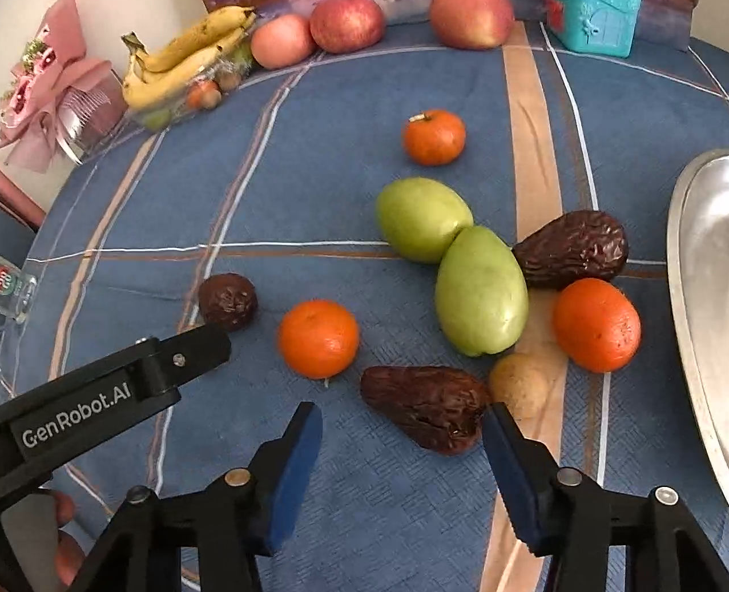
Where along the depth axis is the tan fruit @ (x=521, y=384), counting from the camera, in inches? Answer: 4.8in
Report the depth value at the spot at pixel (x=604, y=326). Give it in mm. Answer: 108mm
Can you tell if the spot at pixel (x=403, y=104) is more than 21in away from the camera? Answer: no
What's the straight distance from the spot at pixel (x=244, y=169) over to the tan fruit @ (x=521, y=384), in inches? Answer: 10.0in
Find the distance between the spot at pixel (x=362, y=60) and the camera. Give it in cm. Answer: 28.7cm
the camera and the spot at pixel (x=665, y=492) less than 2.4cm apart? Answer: no
